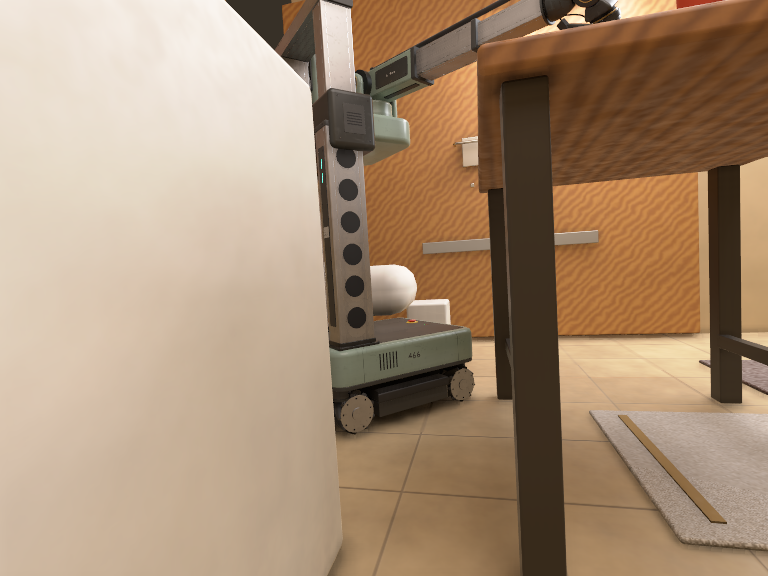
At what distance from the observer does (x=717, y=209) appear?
1.248 meters

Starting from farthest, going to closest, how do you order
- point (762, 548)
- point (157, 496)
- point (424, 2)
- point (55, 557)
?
point (424, 2)
point (762, 548)
point (157, 496)
point (55, 557)

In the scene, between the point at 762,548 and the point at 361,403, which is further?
the point at 361,403

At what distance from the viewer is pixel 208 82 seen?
41.5 centimetres

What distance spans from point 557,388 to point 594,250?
2033 mm

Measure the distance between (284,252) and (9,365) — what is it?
35.1 centimetres

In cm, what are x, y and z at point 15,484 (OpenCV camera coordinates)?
(-20.8, 11.1, 22.9)

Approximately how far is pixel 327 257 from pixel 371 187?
57.62 inches

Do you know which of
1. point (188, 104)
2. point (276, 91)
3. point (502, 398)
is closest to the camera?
point (188, 104)

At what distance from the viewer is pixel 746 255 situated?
222.7 centimetres

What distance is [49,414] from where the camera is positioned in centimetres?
24.9

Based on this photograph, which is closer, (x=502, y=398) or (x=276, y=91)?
(x=276, y=91)

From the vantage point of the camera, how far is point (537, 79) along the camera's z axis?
53.0cm

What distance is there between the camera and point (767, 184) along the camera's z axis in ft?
7.157

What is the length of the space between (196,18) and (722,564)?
1035 mm

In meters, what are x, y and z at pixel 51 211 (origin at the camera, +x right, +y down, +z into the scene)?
(-0.210, -0.048, 0.256)

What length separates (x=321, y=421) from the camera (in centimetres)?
65.7

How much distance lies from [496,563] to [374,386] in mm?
664

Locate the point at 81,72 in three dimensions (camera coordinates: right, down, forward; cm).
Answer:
(-20.9, -14.9, 28.0)

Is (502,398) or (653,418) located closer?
(653,418)

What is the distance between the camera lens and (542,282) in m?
0.546

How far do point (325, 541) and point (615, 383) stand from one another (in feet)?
4.318

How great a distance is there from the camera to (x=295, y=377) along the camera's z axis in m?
0.574
